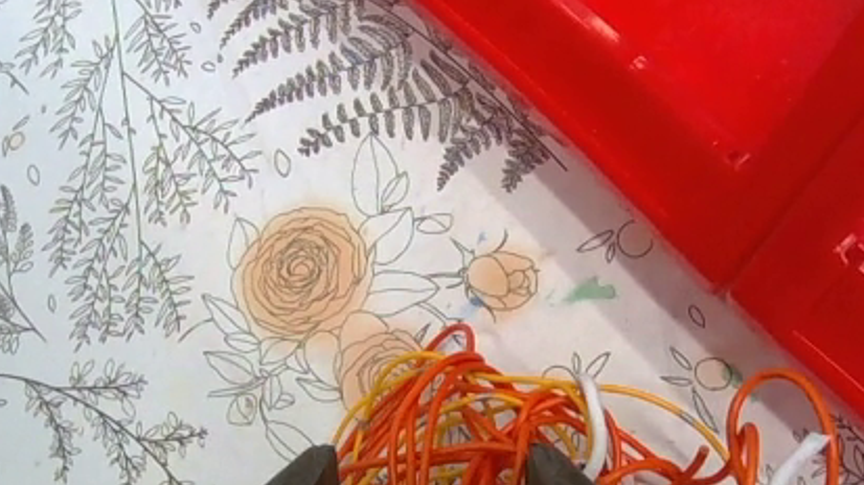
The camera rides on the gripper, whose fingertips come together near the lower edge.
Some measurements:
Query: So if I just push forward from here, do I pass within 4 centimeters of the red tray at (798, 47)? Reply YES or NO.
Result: NO.
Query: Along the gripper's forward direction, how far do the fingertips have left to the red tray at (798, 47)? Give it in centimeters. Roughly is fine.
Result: 11 centimeters.
